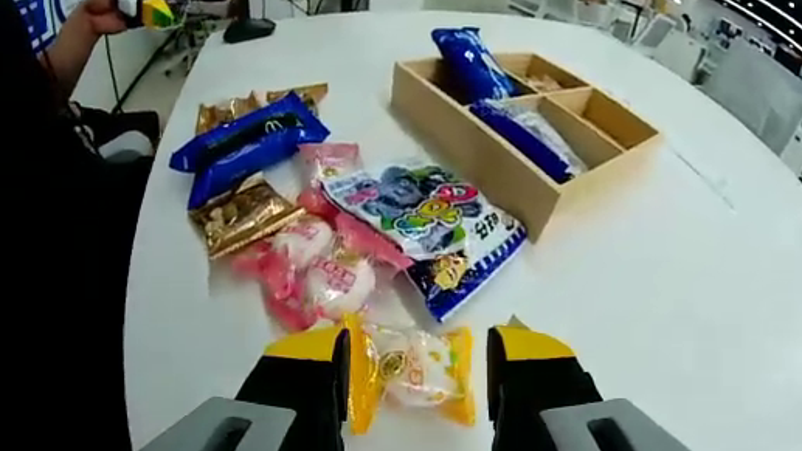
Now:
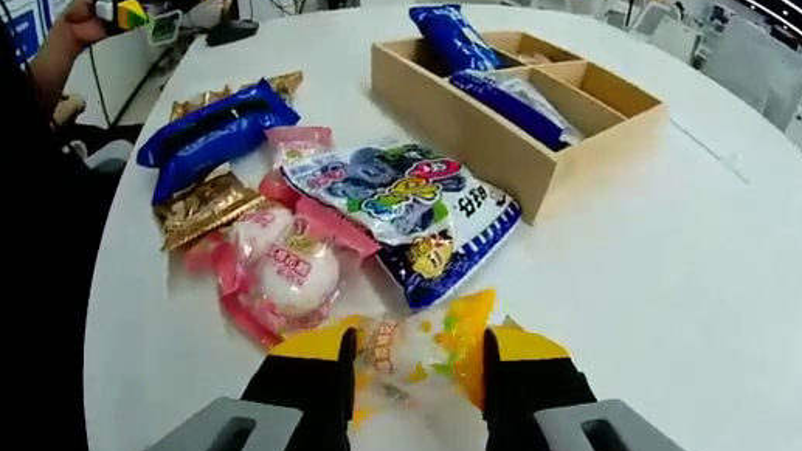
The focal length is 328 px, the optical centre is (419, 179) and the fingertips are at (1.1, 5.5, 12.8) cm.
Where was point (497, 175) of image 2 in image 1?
[507, 201]
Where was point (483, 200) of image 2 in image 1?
[495, 225]
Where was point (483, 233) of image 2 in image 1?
[492, 253]
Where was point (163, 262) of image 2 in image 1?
[203, 266]
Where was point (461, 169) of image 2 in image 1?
[478, 195]
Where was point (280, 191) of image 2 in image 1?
[319, 205]
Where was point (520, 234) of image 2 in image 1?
[525, 254]
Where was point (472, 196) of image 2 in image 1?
[486, 221]
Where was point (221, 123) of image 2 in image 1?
[257, 135]
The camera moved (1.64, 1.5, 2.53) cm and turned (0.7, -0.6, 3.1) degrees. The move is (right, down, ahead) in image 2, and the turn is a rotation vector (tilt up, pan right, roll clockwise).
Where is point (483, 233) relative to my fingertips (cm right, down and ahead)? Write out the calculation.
In image 1: (492, 253)
Lens distortion: small
With the camera's turn undone = (492, 253) rotated by (-0.7, 0.6, -3.1) degrees = (500, 253)
Parallax in y = 253 - 233 = 20 px
Pixels from centre = 253 - 179 = 74 px
Depth = (focal length * move down - pixels from centre * move ahead) / parallax = (328 * 1.5 - 74 * 2.53) / 20 = (492 - 187.22) / 20 = 304.78 / 20 = 15.2 cm
Right of the camera = (x - centre x) * depth / focal length = (483 - 419) * 15.2 / 328 = 3.0 cm
Down from the camera = (y - centre y) * depth / focal length = (233 - 179) * 15.2 / 328 = 2.5 cm
Offset = (right, down, depth) - fingertips = (3.0, 2.5, 15.2) - (1.1, 5.5, 12.8) = (1.9, -3.0, 2.4) cm
Between the fingers? no
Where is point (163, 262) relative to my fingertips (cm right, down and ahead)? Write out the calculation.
In image 1: (203, 266)
Lens distortion: too large to triangulate
Depth by eye ~ 13.6 cm
Right of the camera ~ -14.2 cm
Down from the camera ~ 4.6 cm
Offset = (right, down, depth) - fingertips = (-14.2, 4.6, 13.6) - (1.1, 5.5, 12.8) = (-15.3, -0.9, 0.8) cm
Between the fingers? no
